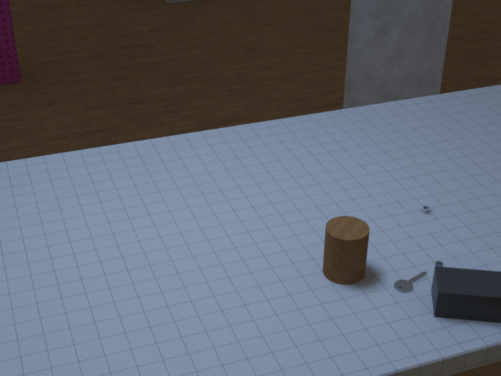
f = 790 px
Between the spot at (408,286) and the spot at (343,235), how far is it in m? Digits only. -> 0.103
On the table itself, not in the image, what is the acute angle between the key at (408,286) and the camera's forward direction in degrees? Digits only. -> 50
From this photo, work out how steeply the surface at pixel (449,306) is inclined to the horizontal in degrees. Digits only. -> 90
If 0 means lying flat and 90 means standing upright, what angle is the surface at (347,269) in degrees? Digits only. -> 90
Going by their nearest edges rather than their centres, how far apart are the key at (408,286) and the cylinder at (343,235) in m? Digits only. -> 0.038
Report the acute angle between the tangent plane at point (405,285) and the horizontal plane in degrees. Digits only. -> 0
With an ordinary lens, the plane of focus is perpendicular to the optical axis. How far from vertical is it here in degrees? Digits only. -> 31
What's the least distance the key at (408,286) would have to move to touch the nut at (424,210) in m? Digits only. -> 0.137
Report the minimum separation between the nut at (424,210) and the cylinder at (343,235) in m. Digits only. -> 0.157
